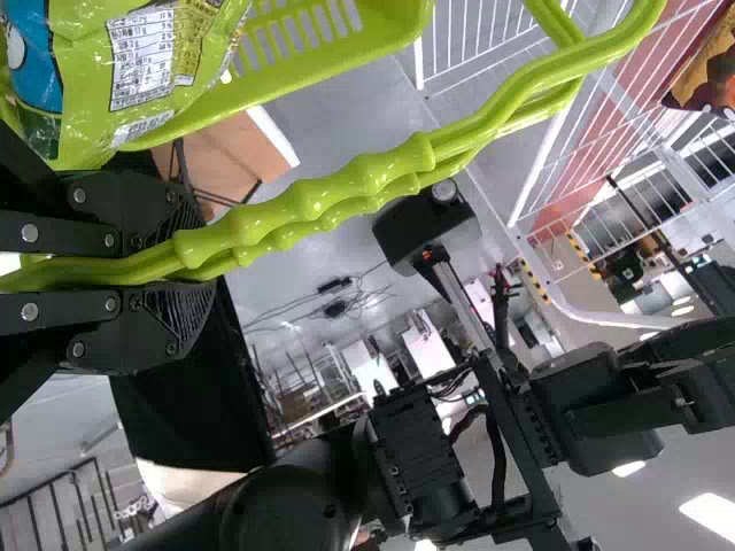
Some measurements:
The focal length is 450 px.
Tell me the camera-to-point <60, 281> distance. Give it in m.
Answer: 0.135 m.
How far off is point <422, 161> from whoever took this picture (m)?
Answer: 0.155 m.
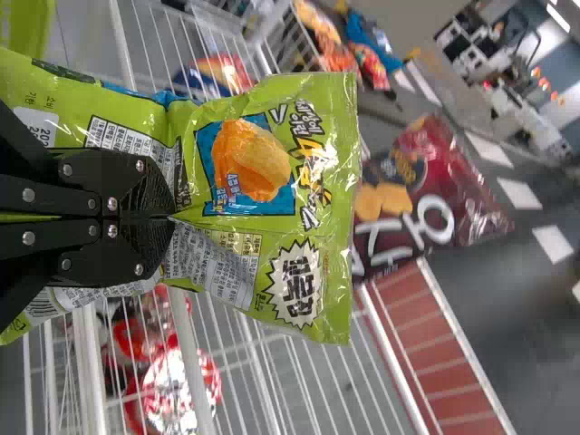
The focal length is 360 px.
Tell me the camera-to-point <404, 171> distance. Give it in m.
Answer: 0.380 m.
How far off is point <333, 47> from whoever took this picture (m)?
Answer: 1.347 m.
